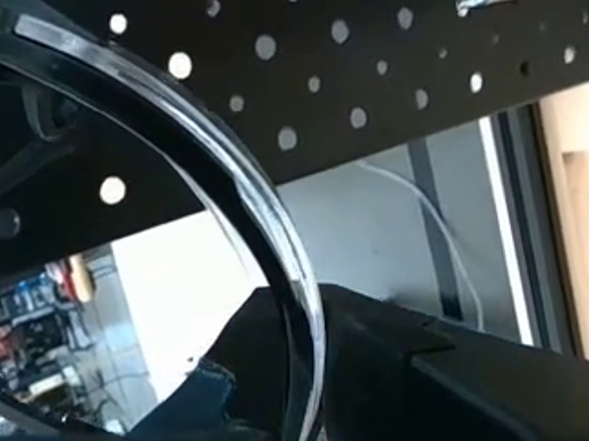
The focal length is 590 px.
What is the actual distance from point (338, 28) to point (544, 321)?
10.45 inches

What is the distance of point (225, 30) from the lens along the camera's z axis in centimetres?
14.7

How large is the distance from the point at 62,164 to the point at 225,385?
8.3 cm

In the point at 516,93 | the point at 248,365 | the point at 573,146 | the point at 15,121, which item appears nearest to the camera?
the point at 248,365

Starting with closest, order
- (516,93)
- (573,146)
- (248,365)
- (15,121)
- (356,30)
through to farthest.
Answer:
(248,365) < (15,121) < (356,30) < (516,93) < (573,146)

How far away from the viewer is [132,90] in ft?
0.247

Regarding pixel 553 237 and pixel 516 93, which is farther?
pixel 553 237

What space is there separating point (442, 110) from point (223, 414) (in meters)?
0.150

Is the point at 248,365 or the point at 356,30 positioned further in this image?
the point at 356,30

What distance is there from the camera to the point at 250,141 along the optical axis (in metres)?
0.154

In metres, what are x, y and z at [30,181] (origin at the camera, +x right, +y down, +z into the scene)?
(-0.059, -0.009, 0.127)

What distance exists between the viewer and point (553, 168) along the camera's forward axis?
0.343 meters

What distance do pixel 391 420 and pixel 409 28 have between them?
140mm

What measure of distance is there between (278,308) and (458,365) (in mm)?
33

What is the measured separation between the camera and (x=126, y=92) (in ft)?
0.247

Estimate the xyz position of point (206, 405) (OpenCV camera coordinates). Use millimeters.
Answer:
(-9, 20, 63)

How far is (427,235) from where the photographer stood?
1673mm

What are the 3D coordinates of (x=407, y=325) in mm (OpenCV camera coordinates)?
(16, 15, 84)

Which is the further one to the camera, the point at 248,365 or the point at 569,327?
the point at 569,327

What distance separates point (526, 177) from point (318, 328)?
28.3 centimetres

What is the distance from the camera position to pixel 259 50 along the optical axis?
6.02 inches

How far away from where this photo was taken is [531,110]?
337 mm

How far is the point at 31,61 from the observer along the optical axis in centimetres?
7.2
